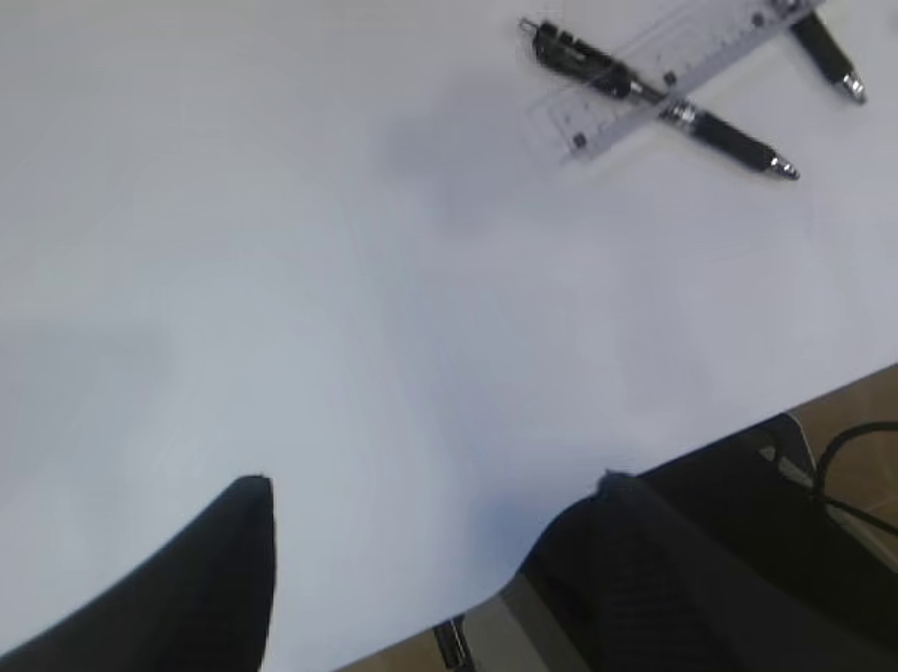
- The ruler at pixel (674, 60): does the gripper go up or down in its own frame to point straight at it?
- Move the gripper up.
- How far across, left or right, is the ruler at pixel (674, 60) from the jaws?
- Something like 4.5 inches to the right.
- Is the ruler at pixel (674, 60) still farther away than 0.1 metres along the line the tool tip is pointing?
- Yes
